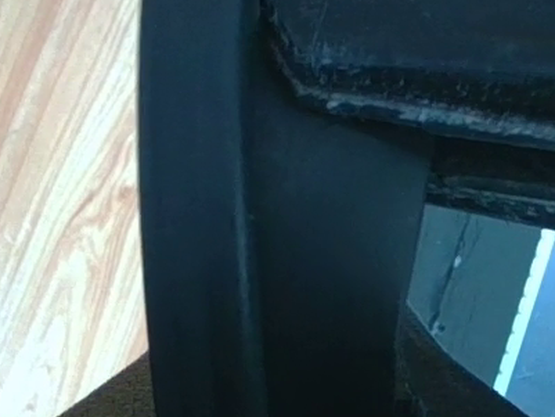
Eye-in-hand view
Q1. Tell me how far into the scene the round black lid at (216, 204) sits, measured from the camera. Use a full sentence.
A1. Seen from the camera, the round black lid at (216, 204) lies at a depth of 0.073 meters.

Q2. Looking at this photo, what's the depth of point (357, 79)? Use a full sentence.
A2. The photo places point (357, 79) at a depth of 0.077 meters.

Q3. Are the camera and point (511, 43) less than 0.16 meters apart? True or false?
A3. true

Q4. Checking: how far is point (22, 388) from my camera right now? Use a full sentence.
A4. Judging by eye, point (22, 388) is 0.338 meters from the camera.

Q5. Tell me: point (352, 58) or point (90, 383), which is nearer the camera? Use a full sentence.
A5. Of point (352, 58) and point (90, 383), the shallower in depth is point (352, 58).

Q6. What's the depth of point (551, 79) in this frame? Use a full sentence.
A6. The distance between the camera and point (551, 79) comes out to 0.070 meters.

